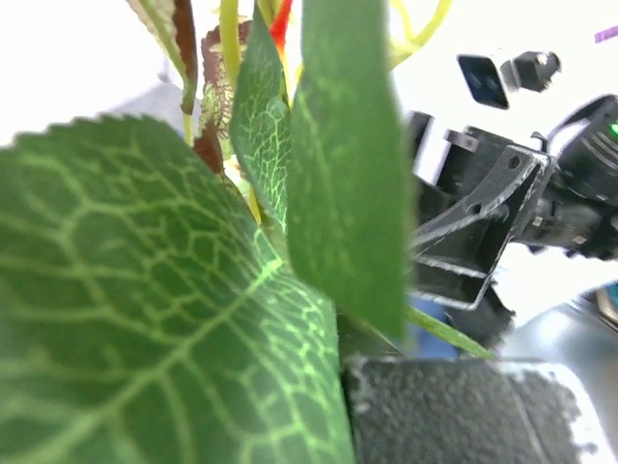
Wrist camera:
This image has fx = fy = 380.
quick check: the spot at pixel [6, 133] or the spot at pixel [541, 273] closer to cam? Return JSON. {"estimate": "spot at pixel [541, 273]"}
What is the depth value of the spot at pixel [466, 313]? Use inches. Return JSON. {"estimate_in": 20.3}
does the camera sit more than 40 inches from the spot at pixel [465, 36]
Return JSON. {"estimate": false}
